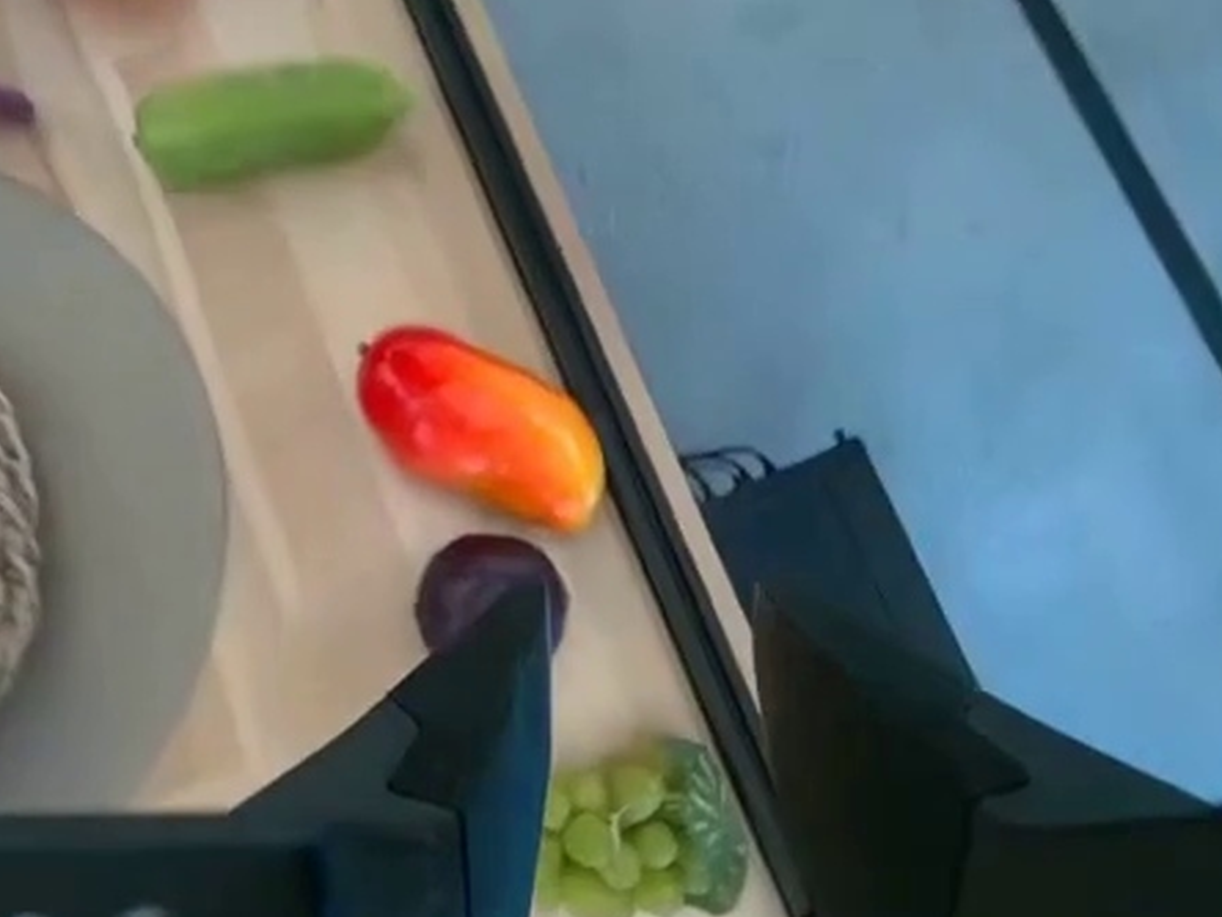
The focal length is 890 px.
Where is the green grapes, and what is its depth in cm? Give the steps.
Pixel: (626, 830)
Endpoints: (642, 736), (642, 912)
Size in the image = 912 − 736 = 176 px
Physical size ≈ 7.4 cm
Distance = focal length × physical size ÷ size in the image = 890 × 7.4 ÷ 176 = 37.4 cm
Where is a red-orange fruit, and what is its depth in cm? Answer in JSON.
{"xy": [480, 425], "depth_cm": 37.3}
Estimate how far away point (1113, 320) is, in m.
1.41
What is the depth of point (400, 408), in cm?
38.0
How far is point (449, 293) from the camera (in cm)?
43.4
